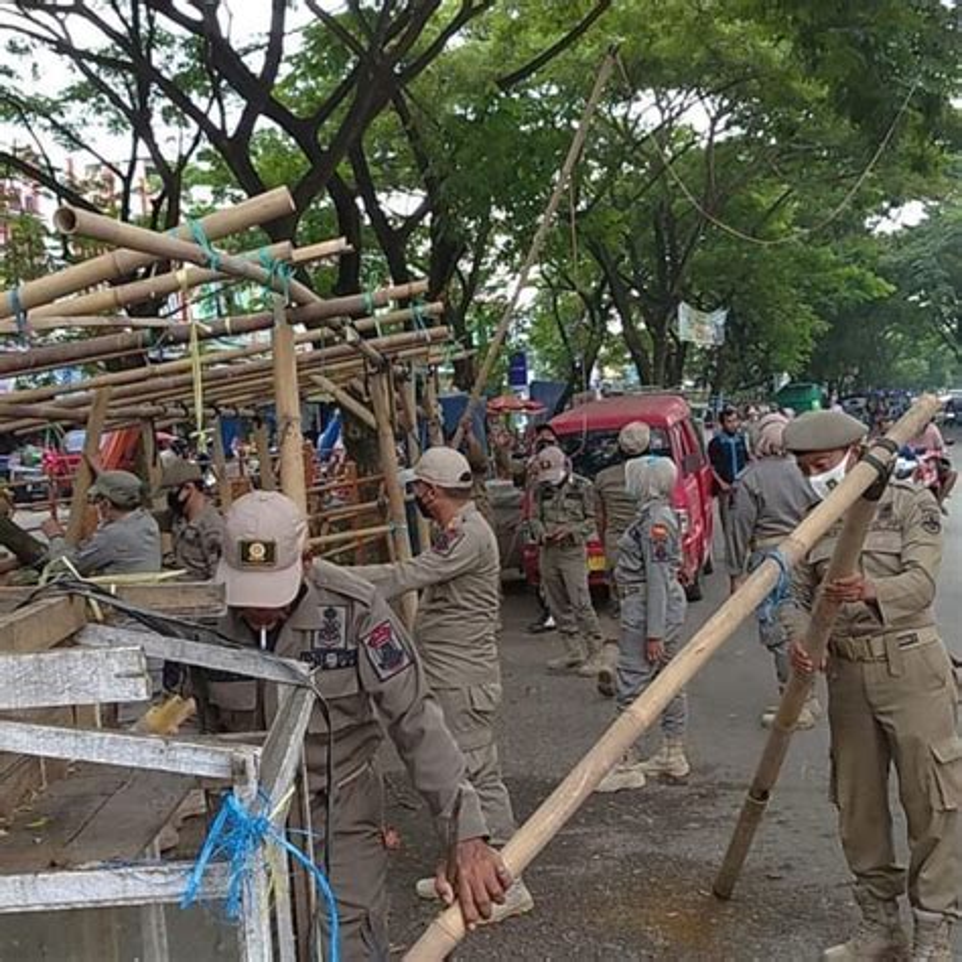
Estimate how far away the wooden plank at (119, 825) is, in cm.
239.8
